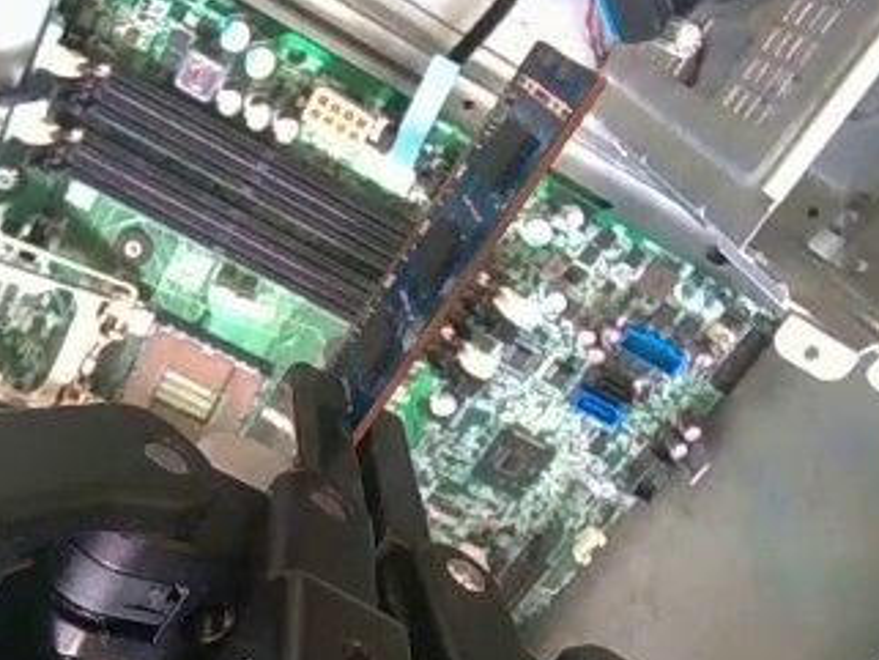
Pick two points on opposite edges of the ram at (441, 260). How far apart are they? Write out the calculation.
Physical span: about 5.5 cm
Edges: (345, 408), (570, 62)
Span in pixels = sqrt((570 - 345)^2 + (408 - 62)^2) = 413 px
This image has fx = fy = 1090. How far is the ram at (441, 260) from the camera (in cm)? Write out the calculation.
Depth = focal length * physical span / span in pixels = 1090 * 5.5 / 413 = 14.5 cm
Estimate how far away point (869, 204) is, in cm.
34.2
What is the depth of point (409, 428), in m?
0.367
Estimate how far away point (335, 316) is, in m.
0.342
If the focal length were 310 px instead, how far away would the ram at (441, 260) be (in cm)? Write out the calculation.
Depth = focal length * physical span / span in pixels = 310 * 5.5 / 413 = 4.1 cm
